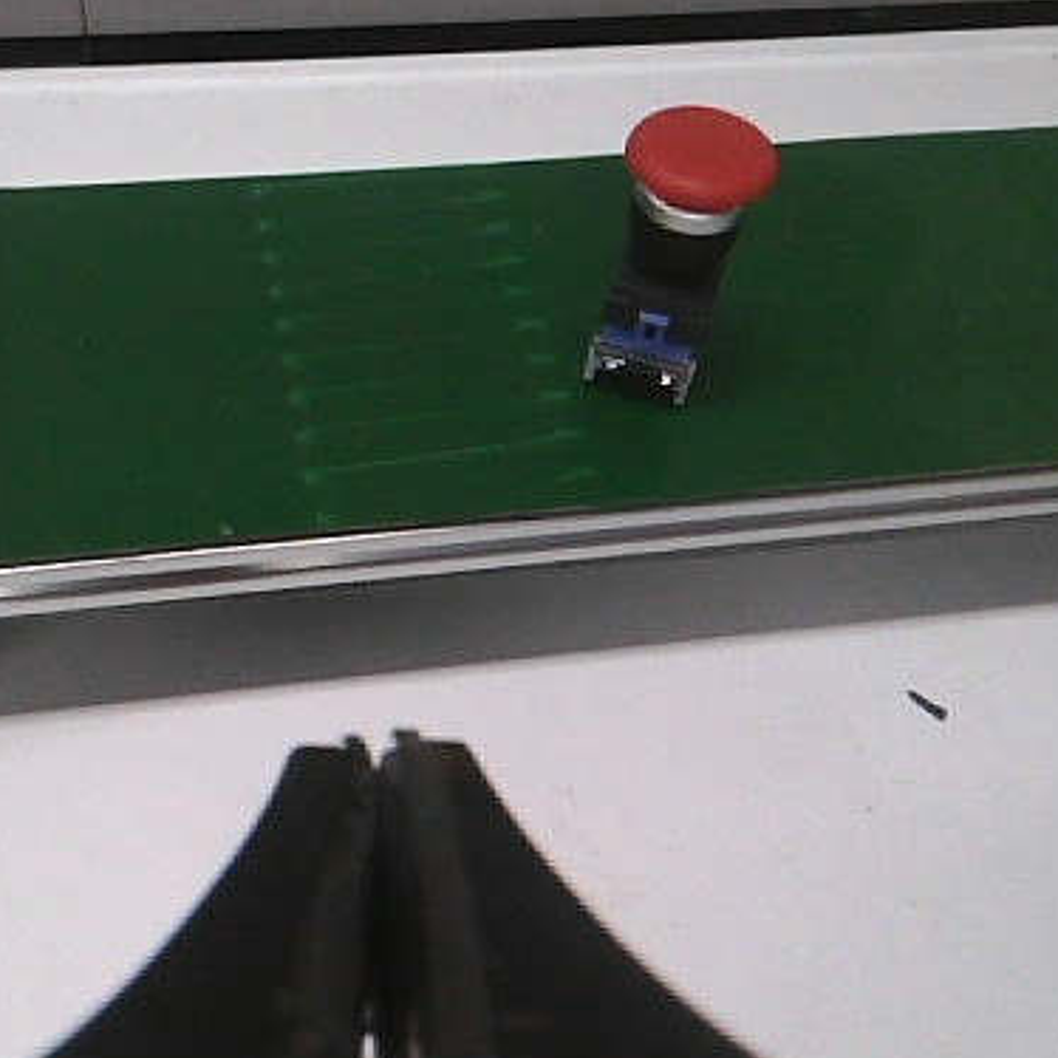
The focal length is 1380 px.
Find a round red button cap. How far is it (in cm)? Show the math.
Position in the image: (697, 157)
Edges: (626, 159), (776, 159)
Apparent size = 776 - 626 = 150 px
Real size ≈ 3.6 cm
Depth = focal length × real size / apparent size = 1380 × 3.6 / 150 = 33.1 cm
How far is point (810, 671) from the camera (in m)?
0.423
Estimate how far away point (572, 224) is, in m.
0.443
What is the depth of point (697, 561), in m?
0.449
